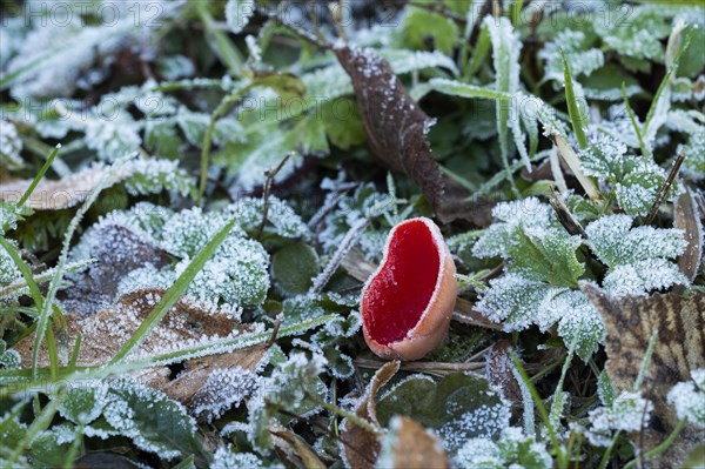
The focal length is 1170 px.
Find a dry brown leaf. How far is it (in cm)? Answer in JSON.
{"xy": [127, 322], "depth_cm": 27.6}
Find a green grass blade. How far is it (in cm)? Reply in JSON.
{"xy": [62, 262], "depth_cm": 25.9}
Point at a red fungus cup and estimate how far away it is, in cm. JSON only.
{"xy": [410, 293], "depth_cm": 27.8}
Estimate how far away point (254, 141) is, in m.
0.345
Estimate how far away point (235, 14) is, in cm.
31.5
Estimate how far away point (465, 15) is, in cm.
35.0
